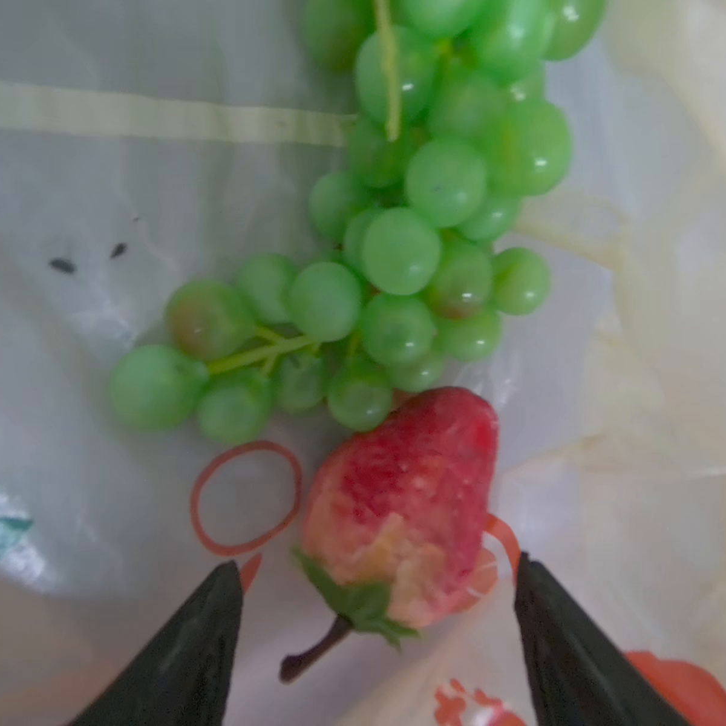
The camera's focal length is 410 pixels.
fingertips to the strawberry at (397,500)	0.007 m right / 0.005 m up / 0.019 m forward.
